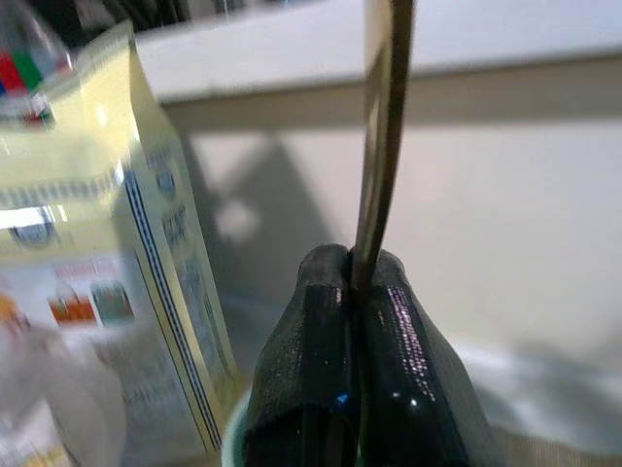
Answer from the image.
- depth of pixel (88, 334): 183 millimetres
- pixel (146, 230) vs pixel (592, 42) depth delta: 39 millimetres
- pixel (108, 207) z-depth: 169 millimetres
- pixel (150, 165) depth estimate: 189 millimetres
